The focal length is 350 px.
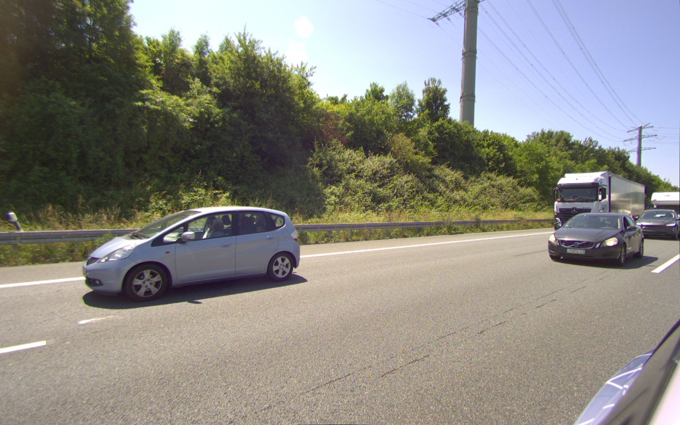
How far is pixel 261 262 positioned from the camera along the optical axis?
6866 mm

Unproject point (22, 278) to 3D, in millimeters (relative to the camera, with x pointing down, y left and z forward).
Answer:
(1361, 6297, 7082)

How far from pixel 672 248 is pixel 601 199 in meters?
8.21

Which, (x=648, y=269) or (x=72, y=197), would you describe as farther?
(x=72, y=197)

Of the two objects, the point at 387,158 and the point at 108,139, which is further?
the point at 387,158

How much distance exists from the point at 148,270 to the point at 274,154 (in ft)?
57.0

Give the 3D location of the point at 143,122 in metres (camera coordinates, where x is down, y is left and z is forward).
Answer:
(-3.87, 8.92, 16.38)

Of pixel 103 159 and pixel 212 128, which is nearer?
pixel 103 159

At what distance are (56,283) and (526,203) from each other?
1535 inches

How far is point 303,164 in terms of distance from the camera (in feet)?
79.0

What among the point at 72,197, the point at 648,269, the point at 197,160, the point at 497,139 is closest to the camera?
the point at 648,269

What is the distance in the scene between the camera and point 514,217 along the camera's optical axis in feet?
94.7

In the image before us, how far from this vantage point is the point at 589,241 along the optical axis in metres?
9.76

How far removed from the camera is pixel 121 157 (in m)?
15.6

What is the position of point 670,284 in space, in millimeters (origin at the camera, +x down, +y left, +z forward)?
(1485, -6763, 7095)

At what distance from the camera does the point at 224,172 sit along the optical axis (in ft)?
61.1

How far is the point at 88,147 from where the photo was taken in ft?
47.2

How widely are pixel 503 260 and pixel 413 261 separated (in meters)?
2.69

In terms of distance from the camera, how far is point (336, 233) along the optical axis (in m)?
16.0

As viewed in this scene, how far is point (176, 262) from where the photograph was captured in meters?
5.81

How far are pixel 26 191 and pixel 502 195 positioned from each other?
37498mm

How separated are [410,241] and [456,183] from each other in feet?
69.2

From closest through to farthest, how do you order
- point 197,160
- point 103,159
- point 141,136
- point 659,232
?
point 103,159 < point 141,136 < point 197,160 < point 659,232
